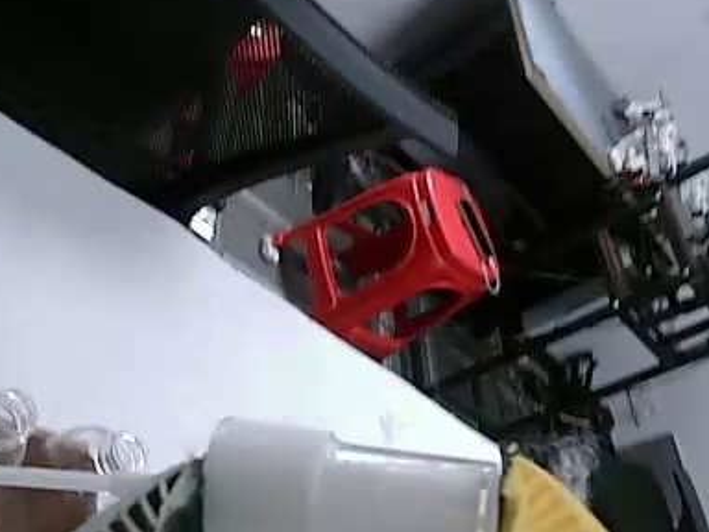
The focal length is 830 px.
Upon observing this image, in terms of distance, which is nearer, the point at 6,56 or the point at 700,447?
the point at 6,56

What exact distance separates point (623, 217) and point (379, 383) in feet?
4.804

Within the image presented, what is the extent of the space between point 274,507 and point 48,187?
45.2cm

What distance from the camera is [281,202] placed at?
2.158 m

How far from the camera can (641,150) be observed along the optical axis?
2132mm

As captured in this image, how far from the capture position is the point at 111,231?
54.8cm

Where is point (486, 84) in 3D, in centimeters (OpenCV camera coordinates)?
(34.8, -48.2, 226.3)

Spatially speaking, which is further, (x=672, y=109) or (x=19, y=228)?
(x=672, y=109)

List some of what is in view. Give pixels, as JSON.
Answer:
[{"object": "bottles", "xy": [2, 418]}]

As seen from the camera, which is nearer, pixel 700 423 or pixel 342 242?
pixel 342 242

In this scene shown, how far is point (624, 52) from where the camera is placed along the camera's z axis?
95.70 inches

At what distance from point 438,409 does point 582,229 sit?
142.6 cm

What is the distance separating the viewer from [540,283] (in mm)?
2485

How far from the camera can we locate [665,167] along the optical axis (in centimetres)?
214.5

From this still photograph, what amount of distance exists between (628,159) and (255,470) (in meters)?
2.143

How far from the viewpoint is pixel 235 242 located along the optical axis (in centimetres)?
190.1

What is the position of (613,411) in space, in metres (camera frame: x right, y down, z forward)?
(0.841, 0.473, 2.762)

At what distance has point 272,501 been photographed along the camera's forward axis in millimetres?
114
